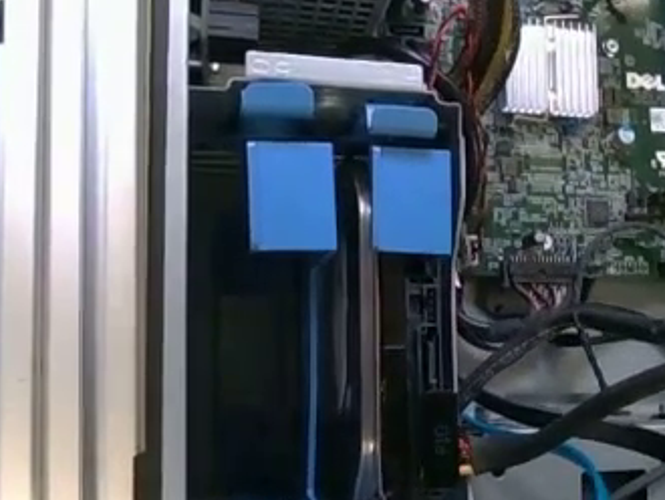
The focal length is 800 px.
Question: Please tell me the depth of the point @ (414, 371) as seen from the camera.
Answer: 194 mm

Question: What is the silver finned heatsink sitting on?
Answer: The silver finned heatsink is on the green circuit board.

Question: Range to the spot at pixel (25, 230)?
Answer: 336 mm

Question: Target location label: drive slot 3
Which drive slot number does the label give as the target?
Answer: Slot 3

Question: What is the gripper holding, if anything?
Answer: Nothing that can be seen

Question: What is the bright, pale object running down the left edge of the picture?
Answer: A silver metal bar

